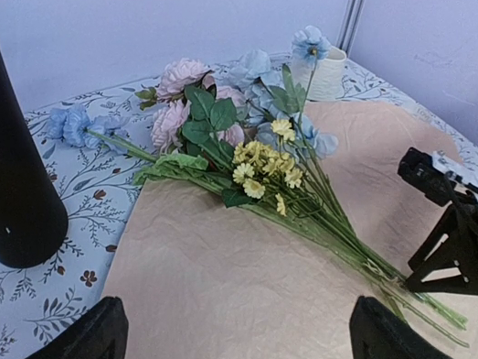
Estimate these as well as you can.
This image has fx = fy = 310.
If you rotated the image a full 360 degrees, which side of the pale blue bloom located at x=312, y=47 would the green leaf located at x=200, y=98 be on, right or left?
left
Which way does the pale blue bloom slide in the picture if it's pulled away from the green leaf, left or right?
right
